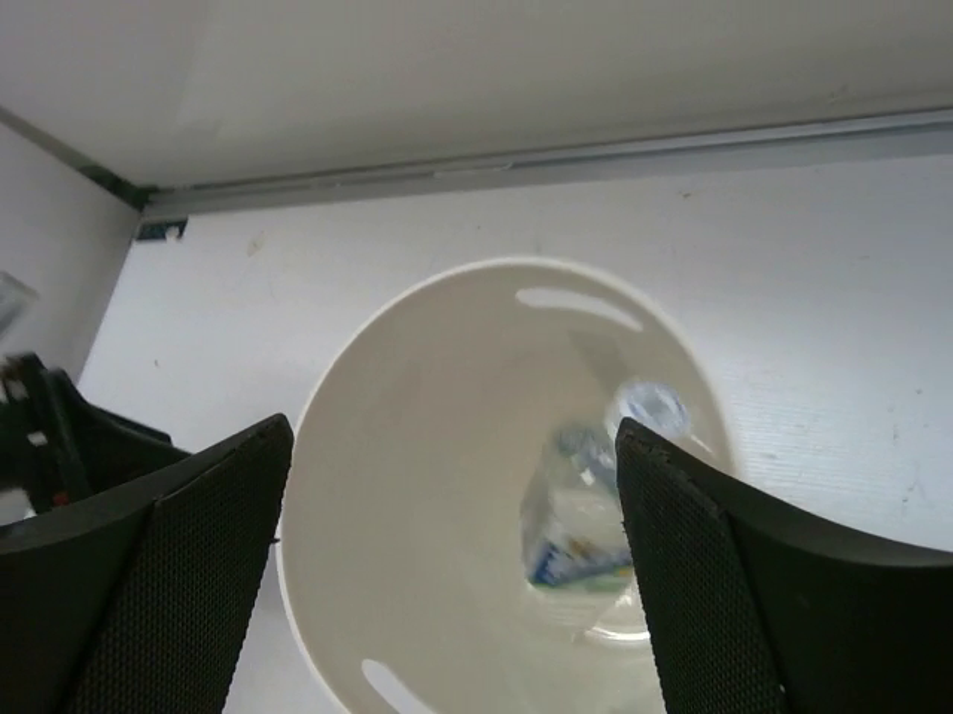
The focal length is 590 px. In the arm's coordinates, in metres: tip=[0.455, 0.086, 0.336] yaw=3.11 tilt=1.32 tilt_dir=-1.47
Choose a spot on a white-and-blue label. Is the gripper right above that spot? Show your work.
White-and-blue label: at (579, 519)
Going straight down, the gripper lands at: (664, 548)
Gap right in the image: about -0.021 m
Gap up in the image: about 0.003 m
Image right, in the arm's axes = (cos(yaw), sin(yaw)) = (cos(3.11), sin(3.11)) = (-1.000, 0.032)
Image up, in the arm's axes = (-sin(yaw), cos(yaw)) = (-0.032, -1.000)
Move = gap right * image right + gap up * image up = -0.021 * (-1.000, 0.032) + 0.003 * (-0.032, -1.000) = (0.021, -0.004) m
New position = tip + move = (0.455, 0.086) + (0.021, -0.004) = (0.476, 0.082) m
Distance to move = sqrt(0.021^2 + (-0.004)^2) = 0.021 m
Lined up (within 0.02 m)? 0.021 >= 0.02, so no
